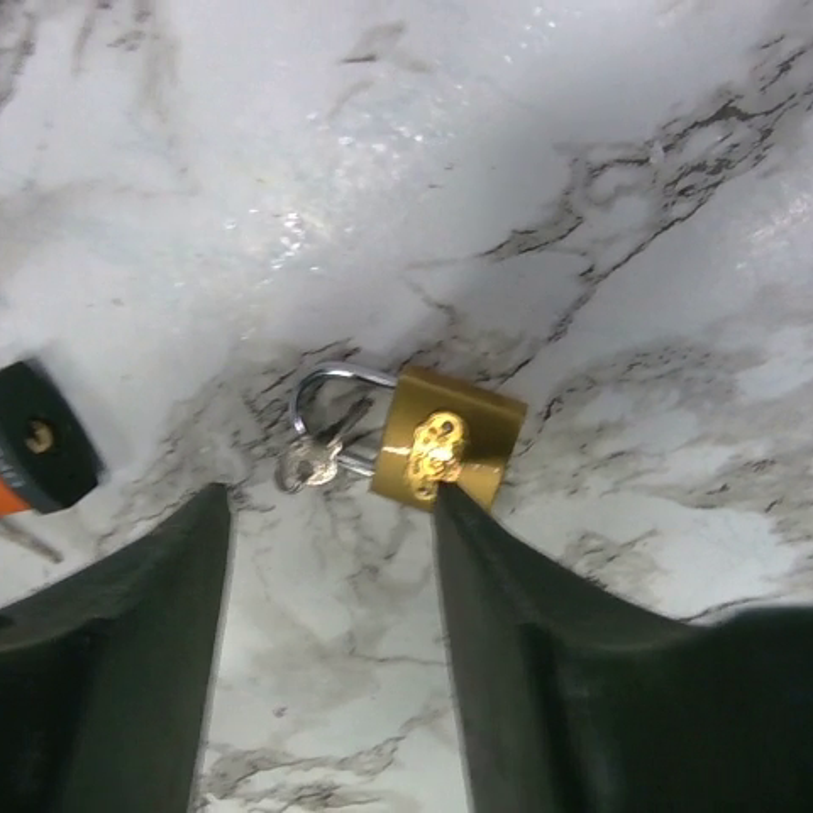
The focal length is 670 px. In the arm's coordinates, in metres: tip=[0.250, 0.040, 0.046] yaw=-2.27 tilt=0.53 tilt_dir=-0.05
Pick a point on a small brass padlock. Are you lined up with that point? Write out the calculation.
Small brass padlock: at (451, 431)
Where the gripper would land: (368, 447)
Gap right in the image ≈ 0.021 m
Gap up in the image ≈ 0.009 m
Image right, in the arm's axes = (cos(yaw), sin(yaw)) = (cos(-2.27), sin(-2.27)) = (-0.644, -0.765)
Image up, in the arm's axes = (-sin(yaw), cos(yaw)) = (0.765, -0.644)
Move = gap right · image right + gap up · image up = 0.021 · (-0.644, -0.765) + 0.009 · (0.765, -0.644) = (-0.007, -0.022) m
Target = tip + move = (0.250, 0.040) + (-0.007, -0.022) = (0.243, 0.018) m
Length of the move = √((-0.007)² + (-0.022)²) = 0.023 m
Lined up (within 0.02 m)? 0.023 ≥ 0.02, so no
